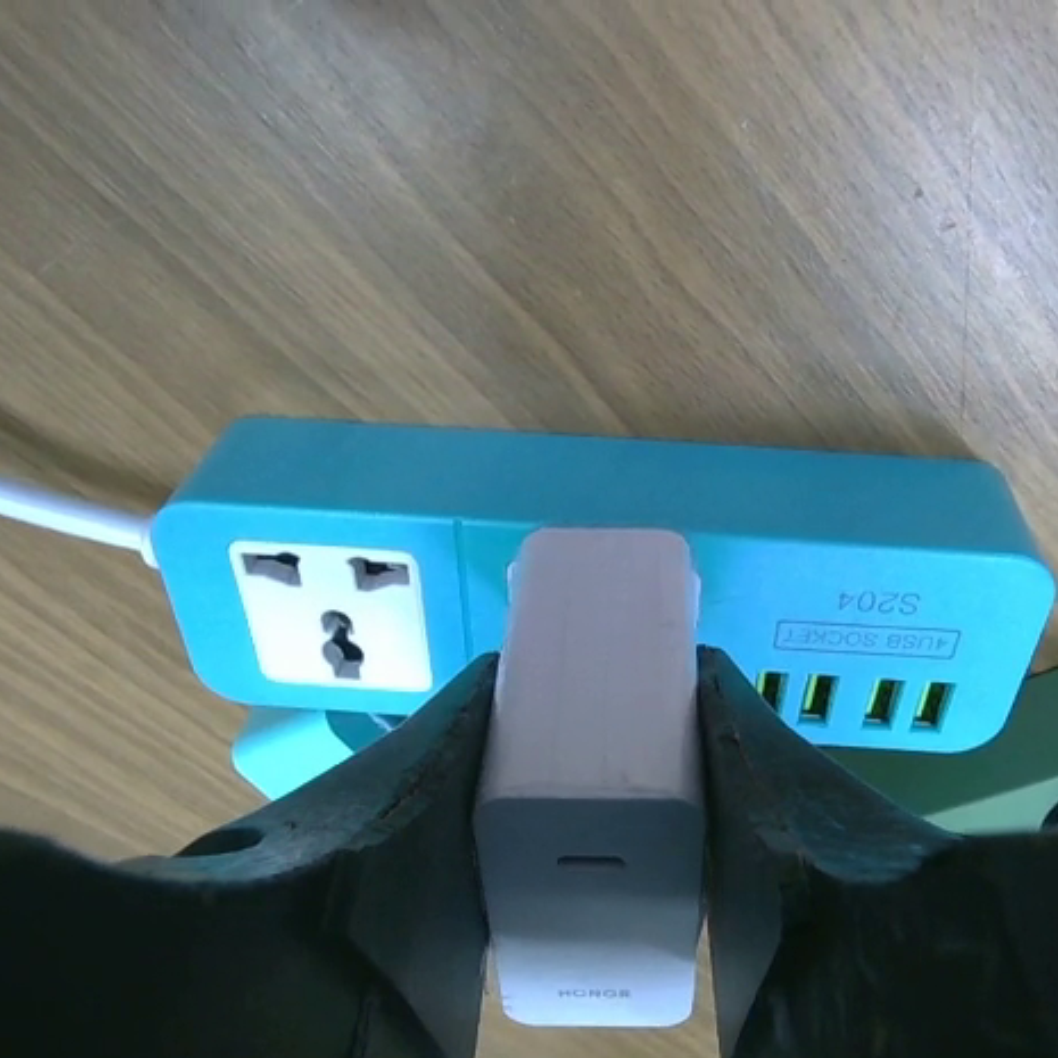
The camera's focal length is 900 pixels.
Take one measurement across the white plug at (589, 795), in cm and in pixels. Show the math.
True span ≈ 7.2 cm
Edges: (589, 529), (589, 1025)
Span in pixels = 1025 - 529 = 496 px
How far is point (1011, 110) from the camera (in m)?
0.136
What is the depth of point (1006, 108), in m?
0.136
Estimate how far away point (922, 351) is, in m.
0.159
